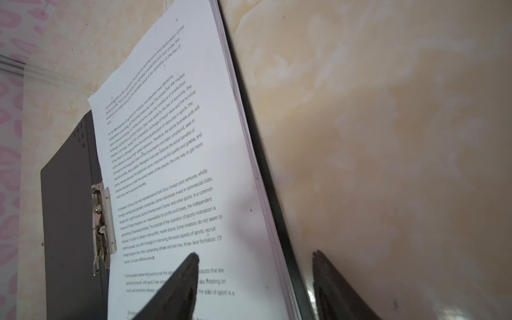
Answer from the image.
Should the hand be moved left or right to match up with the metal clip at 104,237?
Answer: Left.
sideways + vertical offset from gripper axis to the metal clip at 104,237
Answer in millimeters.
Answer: Left: 172 millimeters, then down: 80 millimeters.
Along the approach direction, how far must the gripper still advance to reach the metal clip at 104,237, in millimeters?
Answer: About 88 millimeters.
